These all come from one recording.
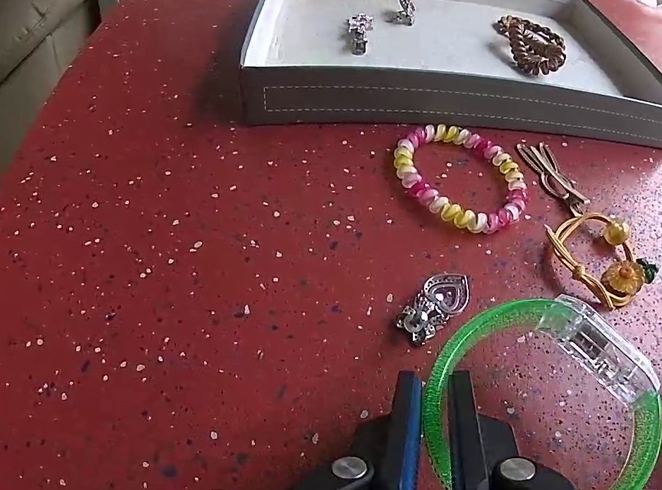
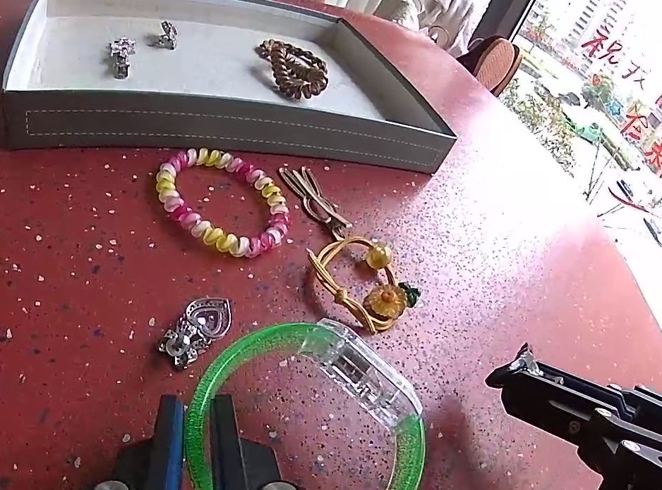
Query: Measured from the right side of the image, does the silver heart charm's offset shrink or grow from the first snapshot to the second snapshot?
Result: grow
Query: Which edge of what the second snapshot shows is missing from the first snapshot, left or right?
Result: right
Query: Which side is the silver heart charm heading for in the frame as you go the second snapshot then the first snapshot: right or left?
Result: right
